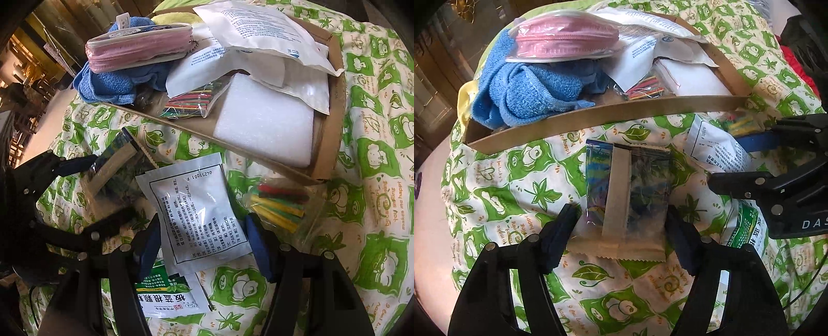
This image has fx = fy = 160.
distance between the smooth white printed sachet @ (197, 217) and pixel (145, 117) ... 4.3 inches.
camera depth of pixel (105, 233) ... 4.1 inches.
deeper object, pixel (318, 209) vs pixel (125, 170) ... Pixel (125, 170).
